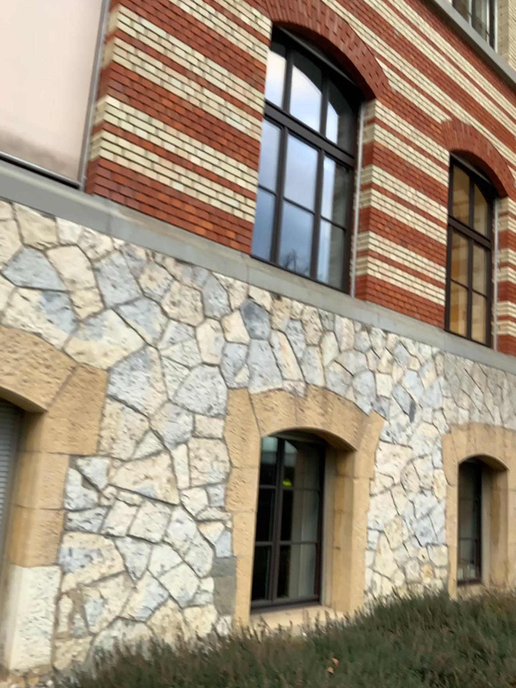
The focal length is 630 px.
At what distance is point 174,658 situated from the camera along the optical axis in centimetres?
323

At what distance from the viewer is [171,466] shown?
4.71m

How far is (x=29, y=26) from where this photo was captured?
178 inches

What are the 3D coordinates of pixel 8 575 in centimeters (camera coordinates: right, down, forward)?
(-153, 143, 388)

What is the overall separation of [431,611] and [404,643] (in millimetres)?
772

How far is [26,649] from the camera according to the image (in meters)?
3.84

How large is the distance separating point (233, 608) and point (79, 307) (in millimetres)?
2580

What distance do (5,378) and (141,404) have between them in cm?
100

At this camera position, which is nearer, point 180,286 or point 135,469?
point 135,469

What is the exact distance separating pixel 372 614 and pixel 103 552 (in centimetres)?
189

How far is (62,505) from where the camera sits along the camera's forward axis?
162 inches

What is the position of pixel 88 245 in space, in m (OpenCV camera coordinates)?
(-1.17, -0.69, 4.38)

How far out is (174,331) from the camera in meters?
4.85

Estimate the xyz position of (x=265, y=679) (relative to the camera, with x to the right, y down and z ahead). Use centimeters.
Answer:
(4, 159, 301)

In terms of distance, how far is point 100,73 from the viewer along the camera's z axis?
15.7 ft

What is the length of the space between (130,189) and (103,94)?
0.74m

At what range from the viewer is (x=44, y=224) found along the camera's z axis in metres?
4.16

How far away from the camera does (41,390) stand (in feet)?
13.4

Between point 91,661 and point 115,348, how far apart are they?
2.06 m

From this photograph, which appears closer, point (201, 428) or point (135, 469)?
point (135, 469)
